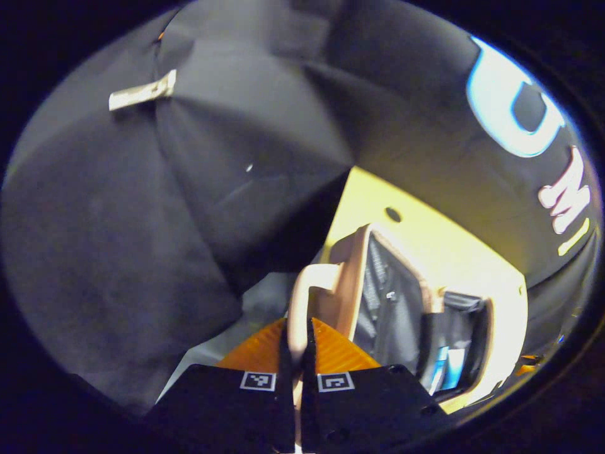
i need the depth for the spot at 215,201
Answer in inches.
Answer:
16
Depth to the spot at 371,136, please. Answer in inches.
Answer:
17
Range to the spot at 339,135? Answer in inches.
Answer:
18
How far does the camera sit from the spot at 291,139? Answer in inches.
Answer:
16
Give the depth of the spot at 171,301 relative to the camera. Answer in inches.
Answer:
14
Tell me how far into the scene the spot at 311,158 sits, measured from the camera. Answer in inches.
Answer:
19
